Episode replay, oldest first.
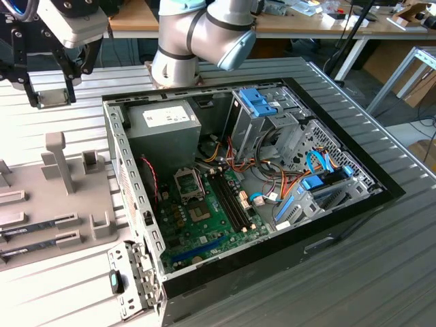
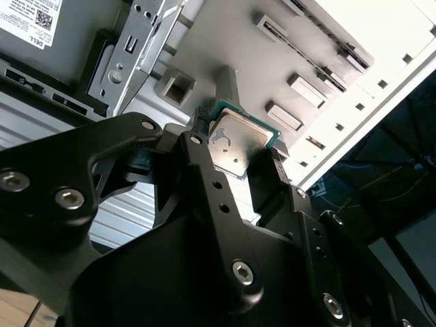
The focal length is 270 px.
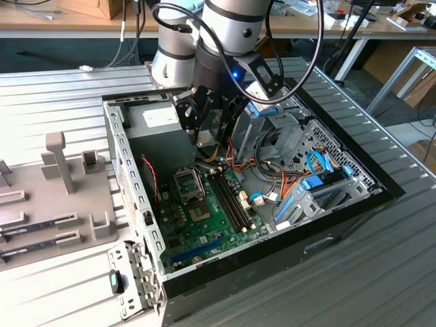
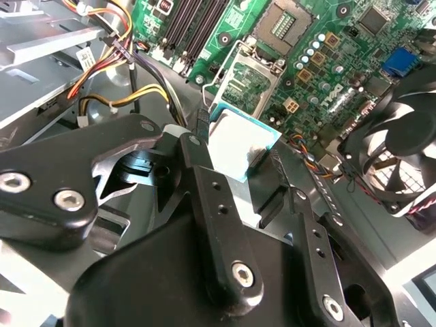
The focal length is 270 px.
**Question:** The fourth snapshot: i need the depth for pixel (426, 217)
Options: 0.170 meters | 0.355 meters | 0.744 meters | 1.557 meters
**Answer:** 0.170 meters

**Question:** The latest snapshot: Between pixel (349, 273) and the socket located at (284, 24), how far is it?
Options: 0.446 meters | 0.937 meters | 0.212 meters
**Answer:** 0.212 meters

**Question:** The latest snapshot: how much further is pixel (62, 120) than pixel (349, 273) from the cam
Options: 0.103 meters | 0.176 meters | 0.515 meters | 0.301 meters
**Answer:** 0.176 meters

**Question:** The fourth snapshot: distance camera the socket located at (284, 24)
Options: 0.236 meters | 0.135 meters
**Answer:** 0.236 meters

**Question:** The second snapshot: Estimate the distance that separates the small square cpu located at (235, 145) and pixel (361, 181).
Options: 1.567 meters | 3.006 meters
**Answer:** 1.567 meters

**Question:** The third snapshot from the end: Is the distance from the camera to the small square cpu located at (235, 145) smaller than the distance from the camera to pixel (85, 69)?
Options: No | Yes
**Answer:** Yes

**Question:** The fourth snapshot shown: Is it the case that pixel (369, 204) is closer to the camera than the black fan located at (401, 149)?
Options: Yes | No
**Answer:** No

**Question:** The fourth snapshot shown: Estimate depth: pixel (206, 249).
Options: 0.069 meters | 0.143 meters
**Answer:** 0.069 meters

